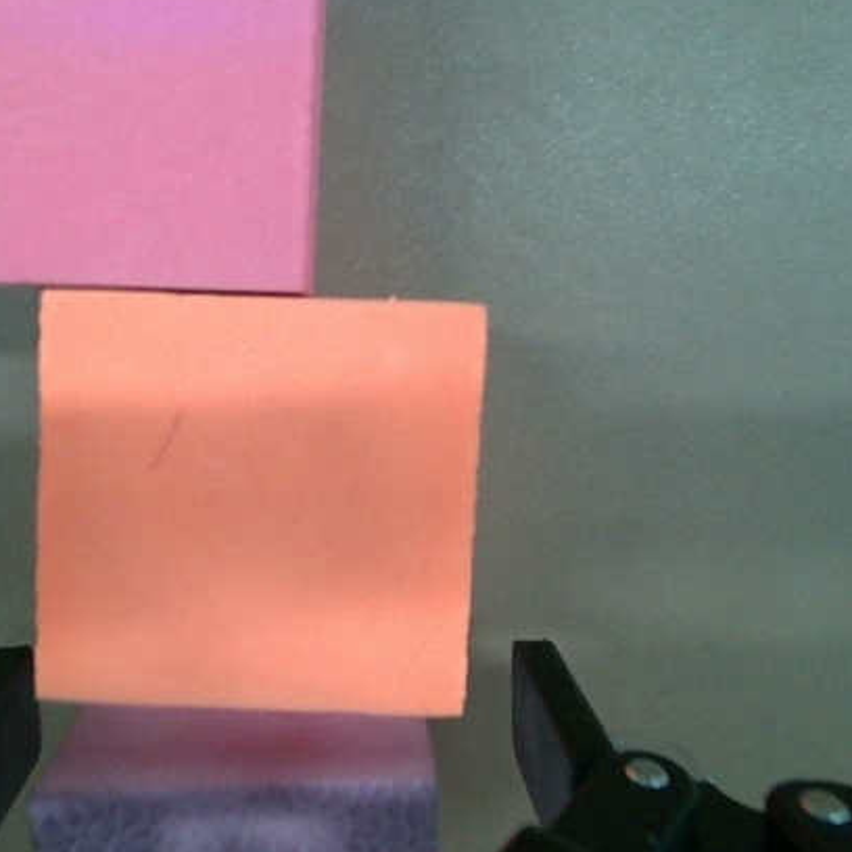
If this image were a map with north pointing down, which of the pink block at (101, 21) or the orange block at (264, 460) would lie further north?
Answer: the orange block
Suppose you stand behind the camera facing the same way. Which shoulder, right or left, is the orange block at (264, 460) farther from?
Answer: right
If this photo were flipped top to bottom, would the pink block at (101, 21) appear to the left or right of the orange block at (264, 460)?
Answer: left
